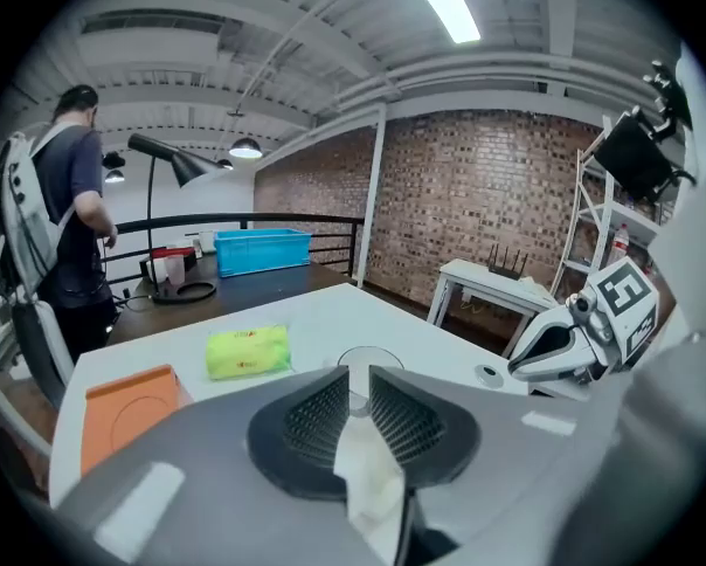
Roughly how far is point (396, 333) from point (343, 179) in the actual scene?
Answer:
Around 2870 mm, point to point.
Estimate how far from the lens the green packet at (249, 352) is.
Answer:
240 mm, roughly.
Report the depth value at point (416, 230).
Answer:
About 1979 mm.
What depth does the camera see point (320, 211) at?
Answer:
Point (320, 211) sits about 3142 mm away.
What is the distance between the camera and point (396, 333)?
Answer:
About 402 mm.
